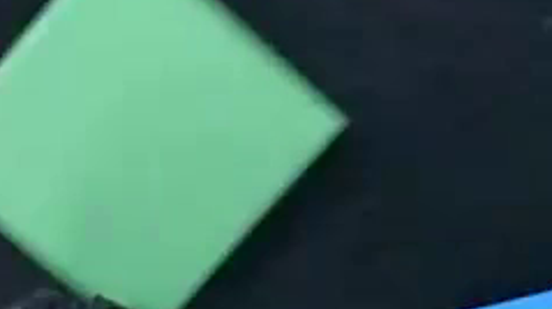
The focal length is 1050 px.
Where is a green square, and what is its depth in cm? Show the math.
Location: (137, 130)
Opposite edges: (34, 257), (234, 18)
Size in the image = √((234 - 34)² + (257 - 18)²) = 312 px
Physical size ≈ 3.6 cm
Distance = focal length · physical size / size in the image = 1050 · 3.6 / 312 = 12.1 cm
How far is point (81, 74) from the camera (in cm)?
12.0
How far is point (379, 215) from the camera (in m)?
0.13
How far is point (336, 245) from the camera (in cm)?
13.3
